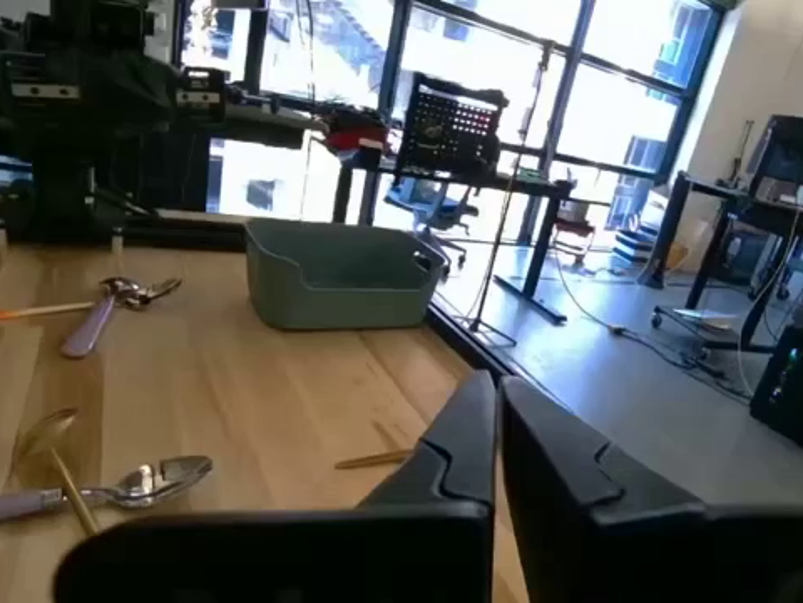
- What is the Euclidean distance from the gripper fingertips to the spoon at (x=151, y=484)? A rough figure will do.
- 28 cm
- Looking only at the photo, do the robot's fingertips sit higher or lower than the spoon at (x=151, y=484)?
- higher
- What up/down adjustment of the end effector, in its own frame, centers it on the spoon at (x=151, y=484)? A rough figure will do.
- down by 15 cm
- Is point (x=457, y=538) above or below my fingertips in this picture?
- below
